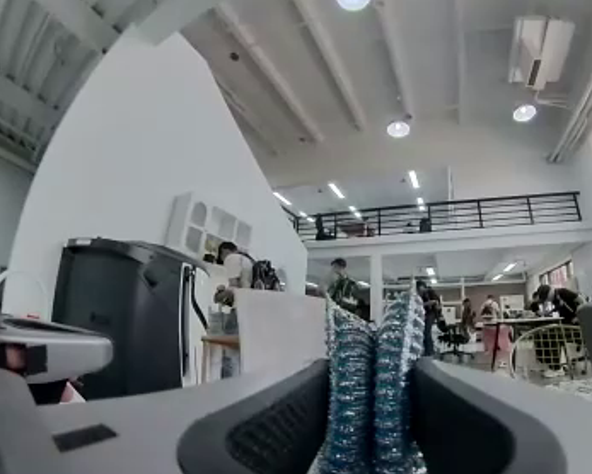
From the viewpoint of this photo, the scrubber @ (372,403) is 0.3 feet away.
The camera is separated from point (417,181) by 19.7 feet.
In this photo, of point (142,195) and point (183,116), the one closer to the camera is point (142,195).
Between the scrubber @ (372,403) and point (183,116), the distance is 11.2 feet.
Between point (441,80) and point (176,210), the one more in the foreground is point (176,210).
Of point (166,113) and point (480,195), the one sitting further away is point (480,195).
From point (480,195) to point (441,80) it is 9.2 feet.
